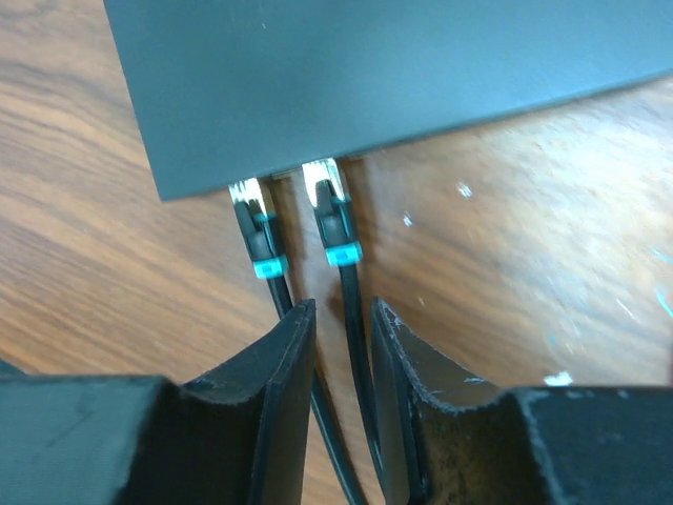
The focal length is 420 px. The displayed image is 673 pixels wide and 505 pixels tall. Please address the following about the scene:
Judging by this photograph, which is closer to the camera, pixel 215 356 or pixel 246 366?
pixel 246 366

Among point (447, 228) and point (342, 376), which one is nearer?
point (447, 228)

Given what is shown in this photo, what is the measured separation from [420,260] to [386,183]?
3.0 centimetres

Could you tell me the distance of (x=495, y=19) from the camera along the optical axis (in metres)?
0.106

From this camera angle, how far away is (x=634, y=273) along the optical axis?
0.434ft

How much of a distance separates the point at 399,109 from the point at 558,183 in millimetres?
59

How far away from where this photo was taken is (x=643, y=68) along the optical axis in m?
0.100

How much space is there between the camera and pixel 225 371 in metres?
0.084

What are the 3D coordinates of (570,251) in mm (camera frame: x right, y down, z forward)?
(75, -2, 136)

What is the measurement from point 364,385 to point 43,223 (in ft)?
0.549

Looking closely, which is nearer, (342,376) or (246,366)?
(246,366)

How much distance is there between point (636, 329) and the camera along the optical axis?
136 millimetres

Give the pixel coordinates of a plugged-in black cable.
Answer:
(347, 281)

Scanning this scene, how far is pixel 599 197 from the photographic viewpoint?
13.0 cm

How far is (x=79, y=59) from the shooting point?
169 mm

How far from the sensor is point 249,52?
125mm

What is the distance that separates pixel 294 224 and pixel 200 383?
9.2cm

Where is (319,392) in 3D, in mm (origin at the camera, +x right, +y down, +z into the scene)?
(-10, 54, 168)
